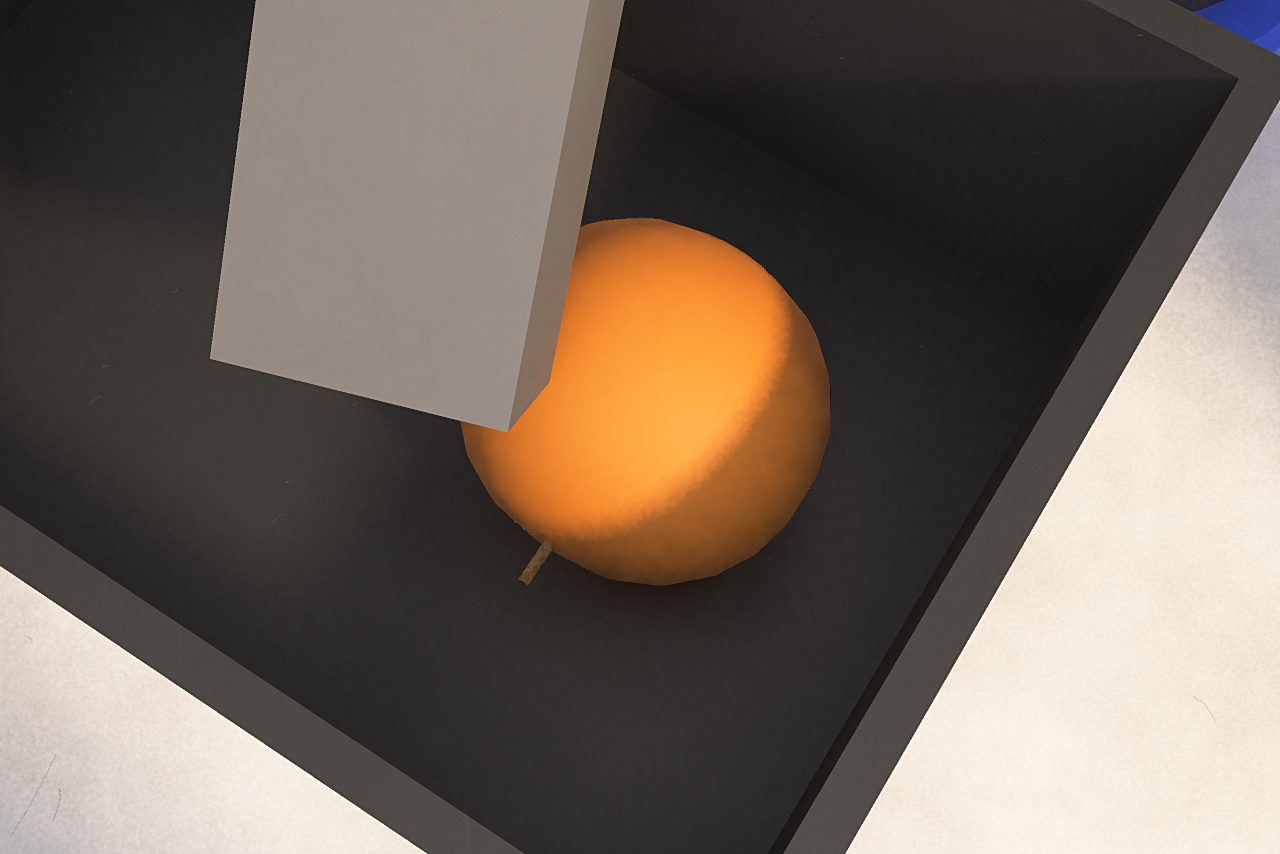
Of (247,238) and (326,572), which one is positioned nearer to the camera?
(247,238)

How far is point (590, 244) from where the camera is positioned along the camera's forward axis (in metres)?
0.33

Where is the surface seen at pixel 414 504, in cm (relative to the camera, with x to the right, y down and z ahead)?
(-5.5, 1.9, 39.2)

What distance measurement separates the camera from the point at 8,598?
38.9 centimetres

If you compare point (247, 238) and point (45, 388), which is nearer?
point (247, 238)

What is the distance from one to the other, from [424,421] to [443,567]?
37 mm

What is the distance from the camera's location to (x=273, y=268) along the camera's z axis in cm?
28.5

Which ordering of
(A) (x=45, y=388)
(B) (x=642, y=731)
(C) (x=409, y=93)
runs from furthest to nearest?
(A) (x=45, y=388)
(B) (x=642, y=731)
(C) (x=409, y=93)

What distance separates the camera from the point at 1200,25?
0.980ft

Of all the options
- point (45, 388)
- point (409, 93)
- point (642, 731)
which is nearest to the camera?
point (409, 93)

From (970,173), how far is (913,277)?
0.137ft

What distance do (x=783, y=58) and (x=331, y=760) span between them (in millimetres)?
202

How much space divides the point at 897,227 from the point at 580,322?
0.413ft

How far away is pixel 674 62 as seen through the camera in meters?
0.41

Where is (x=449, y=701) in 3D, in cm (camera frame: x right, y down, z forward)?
(-4.4, 6.4, 37.7)

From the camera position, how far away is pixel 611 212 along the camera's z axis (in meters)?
0.42

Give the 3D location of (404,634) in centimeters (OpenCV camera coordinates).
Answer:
(-5.6, 4.9, 38.2)

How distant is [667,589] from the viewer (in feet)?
1.26

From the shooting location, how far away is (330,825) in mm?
371

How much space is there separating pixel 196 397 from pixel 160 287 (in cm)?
3.2

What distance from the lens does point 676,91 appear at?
42.2cm

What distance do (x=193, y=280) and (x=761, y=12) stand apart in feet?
0.52
